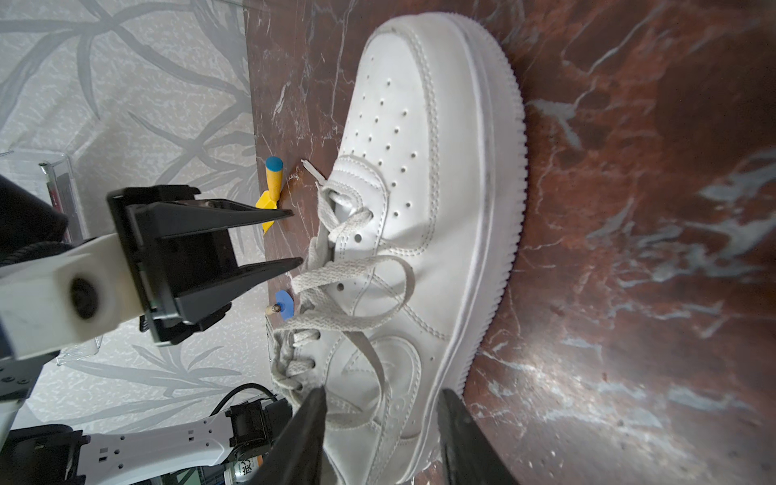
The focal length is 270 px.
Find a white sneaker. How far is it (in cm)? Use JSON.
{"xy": [421, 197], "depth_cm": 12.1}
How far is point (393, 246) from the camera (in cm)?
13.0
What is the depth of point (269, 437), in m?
0.511
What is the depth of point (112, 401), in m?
0.680
